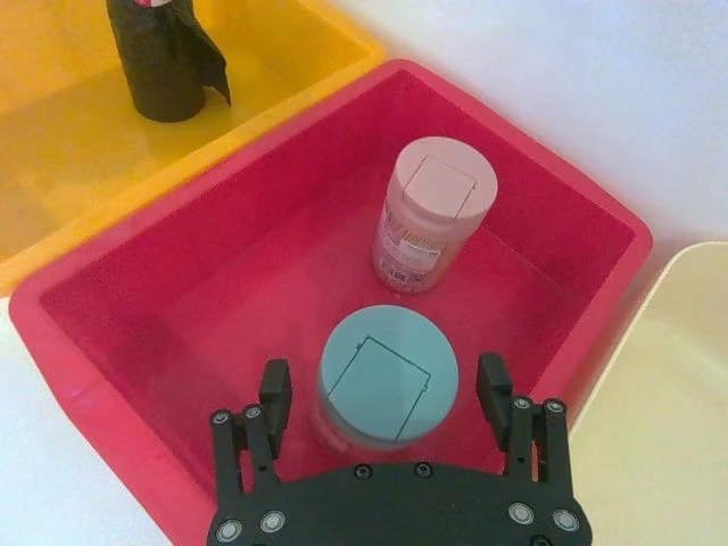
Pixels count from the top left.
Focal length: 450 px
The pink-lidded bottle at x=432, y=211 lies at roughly 20 centimeters from the camera.
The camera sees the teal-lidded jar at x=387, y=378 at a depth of 16 centimeters.
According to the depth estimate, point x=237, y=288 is 25 centimeters from the camera.
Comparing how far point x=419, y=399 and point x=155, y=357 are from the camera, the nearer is point x=419, y=399.
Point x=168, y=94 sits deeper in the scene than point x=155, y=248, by 9 centimeters.
